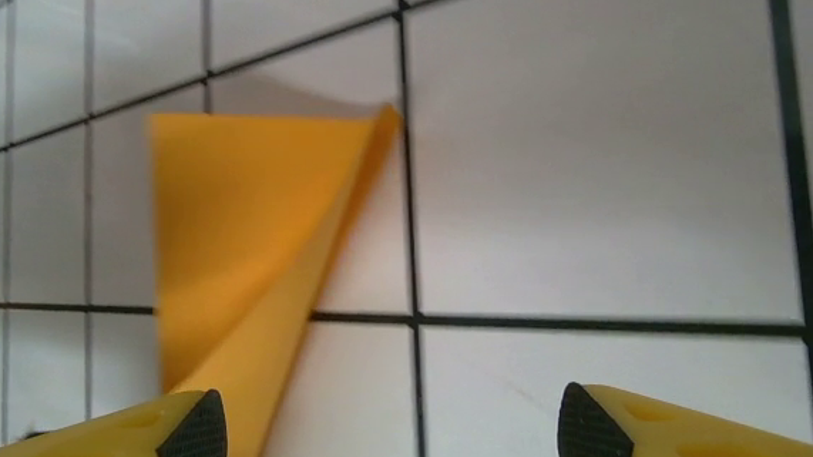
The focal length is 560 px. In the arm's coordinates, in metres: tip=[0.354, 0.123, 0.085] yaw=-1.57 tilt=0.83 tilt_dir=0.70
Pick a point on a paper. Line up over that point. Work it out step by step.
Paper: pixel (254, 219)
Spot straight below the gripper: (546, 364)
Offset right in the image: about -0.107 m
Offset up in the image: about 0.048 m
Image right, in the arm's axes = (cos(yaw), sin(yaw)) = (cos(-1.57), sin(-1.57)) = (0.001, -1.000)
Image up, in the arm's axes = (-sin(yaw), cos(yaw)) = (1.000, 0.001)
Move = offset right * image right + offset up * image up = -0.107 * (0.001, -1.000) + 0.048 * (1.000, 0.001) = (0.048, 0.107) m
New position = tip + move = (0.354, 0.123) + (0.048, 0.107) = (0.402, 0.230) m
Distance to move = sqrt(0.048^2 + 0.107^2) = 0.117 m
Lined up already (within 0.02 m)? 0.117 >= 0.02, so no
